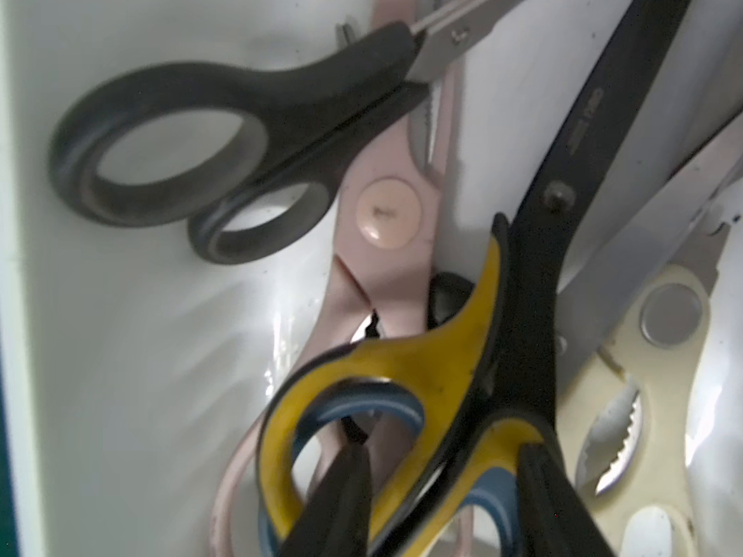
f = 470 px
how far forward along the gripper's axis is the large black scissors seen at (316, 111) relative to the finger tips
28 mm.
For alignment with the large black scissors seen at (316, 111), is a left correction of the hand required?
Yes.
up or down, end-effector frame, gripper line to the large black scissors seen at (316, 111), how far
Up: 64 mm.
